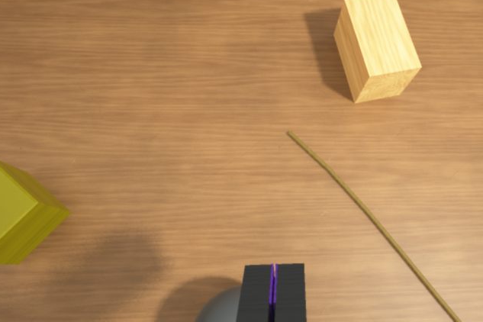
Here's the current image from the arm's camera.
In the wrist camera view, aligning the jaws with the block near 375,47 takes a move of 6.1 cm to the right and 6.0 cm up.
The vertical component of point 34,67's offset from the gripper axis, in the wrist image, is 4.3 cm up.
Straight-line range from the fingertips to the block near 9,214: 16.1 cm.
